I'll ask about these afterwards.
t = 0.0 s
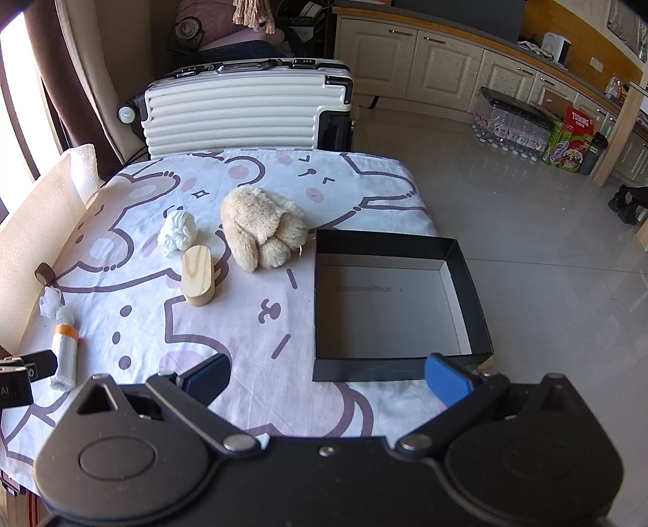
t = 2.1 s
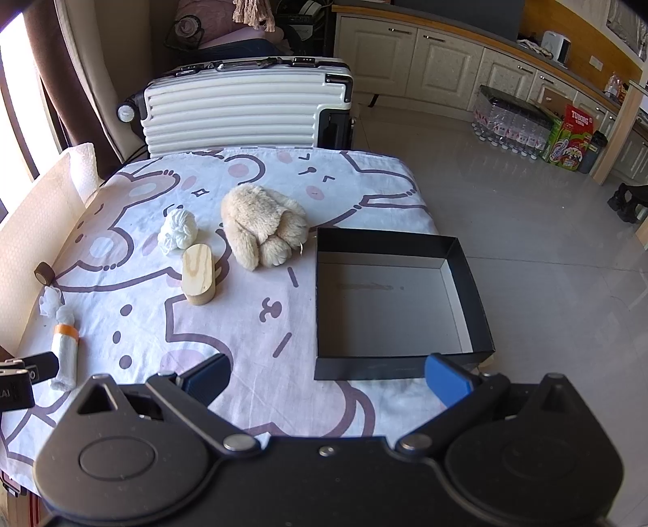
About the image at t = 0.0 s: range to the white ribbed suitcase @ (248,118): 0.573 meters
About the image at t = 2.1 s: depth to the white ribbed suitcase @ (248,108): 0.556 meters
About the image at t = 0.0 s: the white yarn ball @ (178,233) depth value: 0.418 meters
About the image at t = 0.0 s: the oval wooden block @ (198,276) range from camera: 0.387 meters
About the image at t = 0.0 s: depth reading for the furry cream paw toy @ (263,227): 0.400 meters
